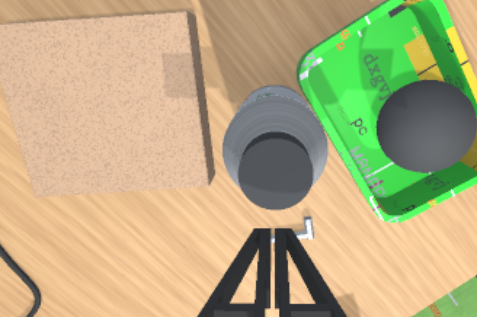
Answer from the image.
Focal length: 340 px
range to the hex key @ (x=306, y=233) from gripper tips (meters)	0.178
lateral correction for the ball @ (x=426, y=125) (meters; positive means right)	0.083
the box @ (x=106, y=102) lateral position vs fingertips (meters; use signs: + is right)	-0.102
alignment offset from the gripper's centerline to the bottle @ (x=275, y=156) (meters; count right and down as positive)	(0.001, -0.008)
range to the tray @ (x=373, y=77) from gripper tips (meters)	0.173
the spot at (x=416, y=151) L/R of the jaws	right
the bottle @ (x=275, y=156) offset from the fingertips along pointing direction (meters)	0.046
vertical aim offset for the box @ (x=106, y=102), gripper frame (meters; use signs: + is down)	-0.016
